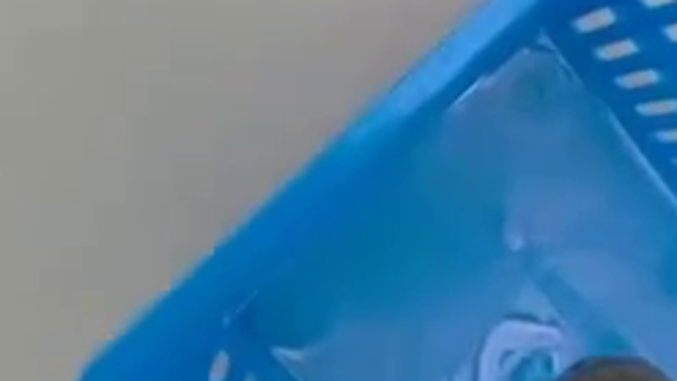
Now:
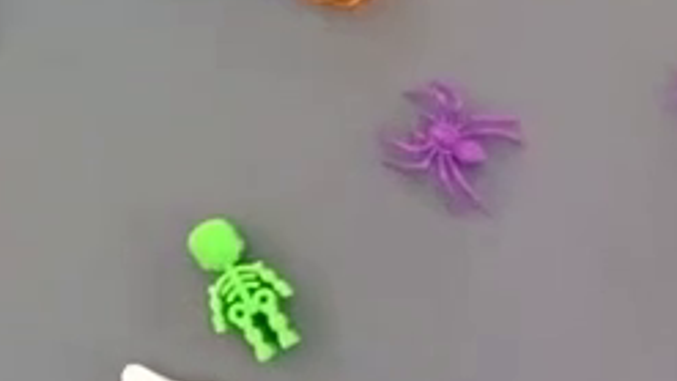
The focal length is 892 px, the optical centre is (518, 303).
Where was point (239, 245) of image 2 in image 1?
out of view
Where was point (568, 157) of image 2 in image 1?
out of view
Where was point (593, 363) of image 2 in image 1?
out of view
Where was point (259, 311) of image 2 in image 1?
out of view
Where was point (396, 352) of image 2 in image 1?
out of view
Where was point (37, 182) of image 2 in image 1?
out of view
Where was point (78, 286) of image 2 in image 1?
out of view
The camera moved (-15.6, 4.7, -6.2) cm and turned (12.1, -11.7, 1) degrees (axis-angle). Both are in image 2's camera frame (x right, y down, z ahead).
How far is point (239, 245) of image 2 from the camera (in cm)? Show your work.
Match in image 1: out of view, so can't triangulate
Estimated depth ≈ 20.3 cm
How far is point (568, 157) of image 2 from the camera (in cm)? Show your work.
Match in image 1: out of view, so can't triangulate
Estimated depth ≈ 22.1 cm
